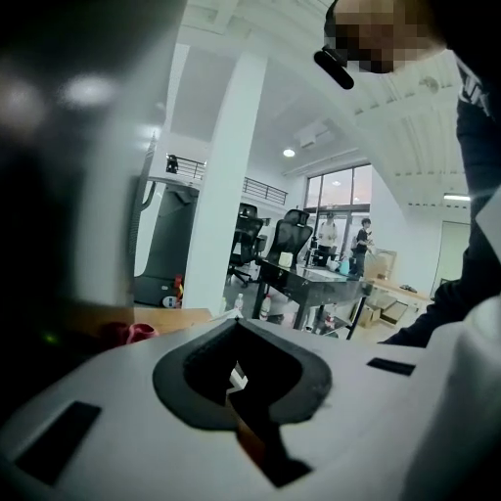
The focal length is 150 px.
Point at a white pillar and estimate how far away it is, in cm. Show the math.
Location: (221, 188)
Endpoints: (204, 178), (242, 185)
Span in the image = sqrt((242 - 204)^2 + (185 - 178)^2) = 39 px
True span: about 21.4 cm
Depth = focal length * true span / span in the image = 150 * 21.4 / 39 = 82.3 cm
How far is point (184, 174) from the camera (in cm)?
593.1
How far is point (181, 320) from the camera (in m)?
0.404
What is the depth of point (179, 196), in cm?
112.9
